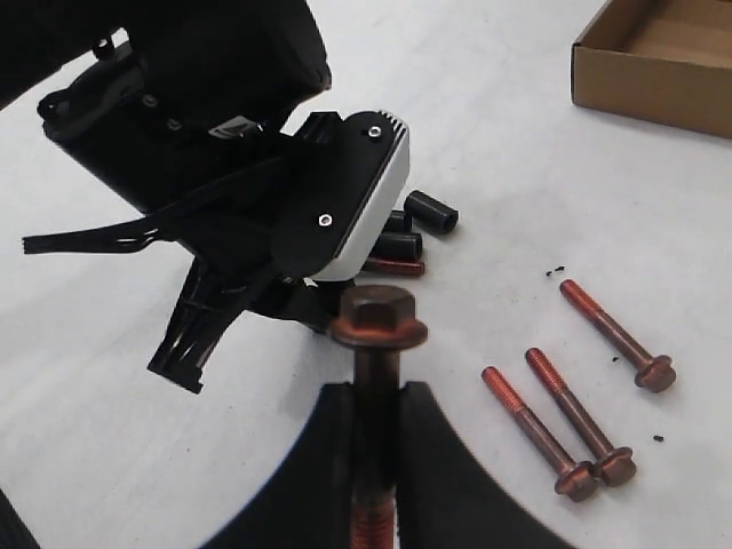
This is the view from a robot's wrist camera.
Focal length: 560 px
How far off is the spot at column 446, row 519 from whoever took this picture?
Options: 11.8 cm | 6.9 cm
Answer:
6.9 cm
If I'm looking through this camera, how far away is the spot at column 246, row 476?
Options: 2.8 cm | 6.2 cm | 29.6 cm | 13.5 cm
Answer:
29.6 cm
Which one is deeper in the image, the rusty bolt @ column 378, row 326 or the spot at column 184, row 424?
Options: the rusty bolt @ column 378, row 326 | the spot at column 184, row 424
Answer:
the spot at column 184, row 424
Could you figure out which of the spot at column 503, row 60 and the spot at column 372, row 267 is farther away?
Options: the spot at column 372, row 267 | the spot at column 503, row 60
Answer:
the spot at column 503, row 60
